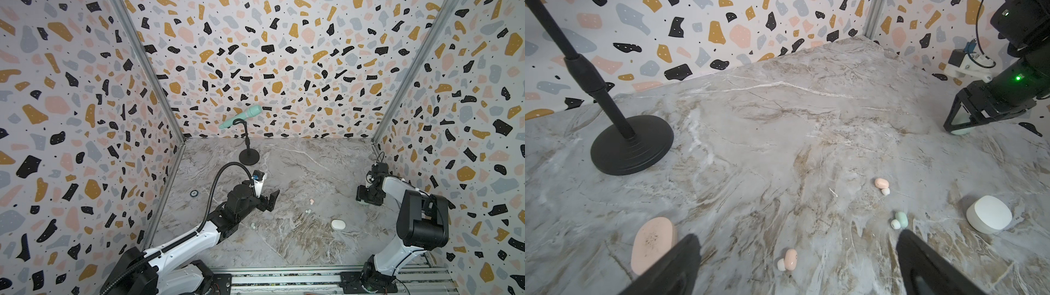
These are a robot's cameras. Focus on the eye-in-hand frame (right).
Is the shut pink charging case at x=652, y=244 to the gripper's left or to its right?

From what I can see, left.

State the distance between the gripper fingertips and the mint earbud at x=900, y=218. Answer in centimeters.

About 25.3 centimeters straight-line.

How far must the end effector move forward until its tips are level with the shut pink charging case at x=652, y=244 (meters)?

0.091 meters in the pointing direction.

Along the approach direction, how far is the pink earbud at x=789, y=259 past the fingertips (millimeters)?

Roughly 93 millimeters ahead of the tips.

